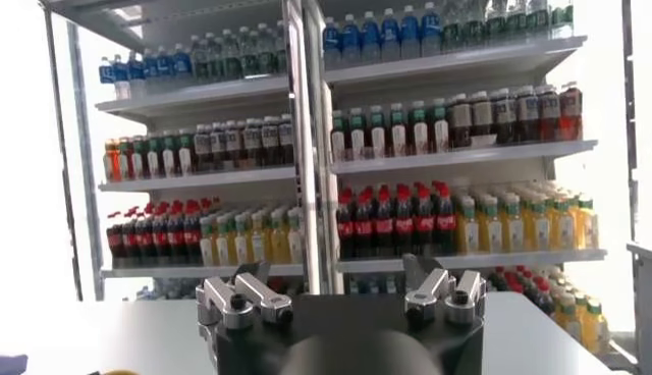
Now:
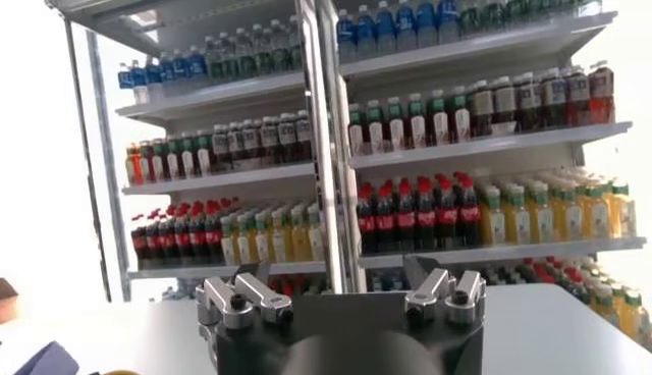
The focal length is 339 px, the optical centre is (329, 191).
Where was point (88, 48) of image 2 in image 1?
[68, 40]
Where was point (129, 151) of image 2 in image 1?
[108, 147]
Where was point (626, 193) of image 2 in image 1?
[590, 207]
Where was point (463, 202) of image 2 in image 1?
[439, 210]
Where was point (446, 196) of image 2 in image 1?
[424, 204]
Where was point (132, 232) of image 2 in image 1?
[108, 230]
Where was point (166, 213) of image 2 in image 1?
[144, 211]
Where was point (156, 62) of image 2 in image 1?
[139, 58]
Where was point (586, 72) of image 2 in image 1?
[558, 91]
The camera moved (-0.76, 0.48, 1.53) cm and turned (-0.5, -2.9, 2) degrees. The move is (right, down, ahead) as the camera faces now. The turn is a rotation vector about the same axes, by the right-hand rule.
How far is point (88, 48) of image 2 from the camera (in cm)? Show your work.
Match in image 1: (68, 40)
Lens distortion: small
Corrected for the turn = (68, 40) rotated by (0.5, 2.9, -2) degrees = (89, 51)
Disparity in y = 51 − 48 = 3 px, too small to triangulate
Estimated depth ≈ 195.4 cm
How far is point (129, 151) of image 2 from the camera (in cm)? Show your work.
Match in image 1: (108, 147)
Lens distortion: small
Corrected for the turn = (108, 147) rotated by (0.5, 2.9, -2) degrees = (130, 153)
Disparity in y = 153 − 151 = 2 px, too small to triangulate
Estimated depth ≈ 143.8 cm
